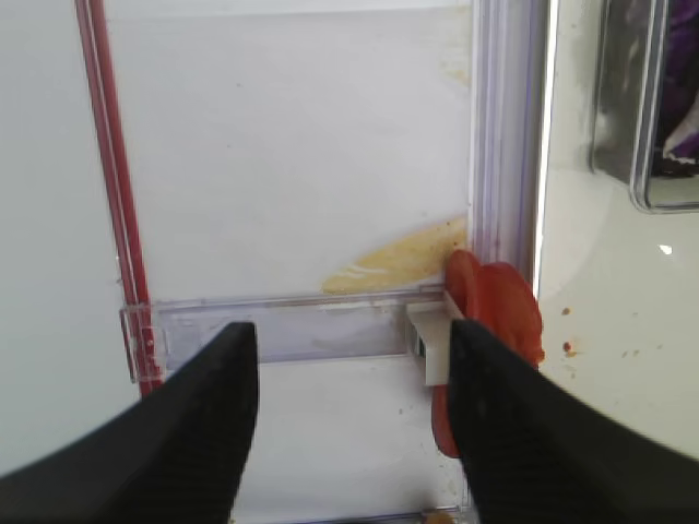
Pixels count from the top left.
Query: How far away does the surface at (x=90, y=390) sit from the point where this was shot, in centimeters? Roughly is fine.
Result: 27 cm
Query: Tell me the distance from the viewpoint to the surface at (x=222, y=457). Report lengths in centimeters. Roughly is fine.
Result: 9 cm
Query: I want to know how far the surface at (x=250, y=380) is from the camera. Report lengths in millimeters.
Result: 111 mm
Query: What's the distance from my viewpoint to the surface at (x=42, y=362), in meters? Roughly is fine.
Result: 0.26 m
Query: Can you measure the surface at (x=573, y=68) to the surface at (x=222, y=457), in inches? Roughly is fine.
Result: 9 in
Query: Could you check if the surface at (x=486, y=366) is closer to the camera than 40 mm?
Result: no
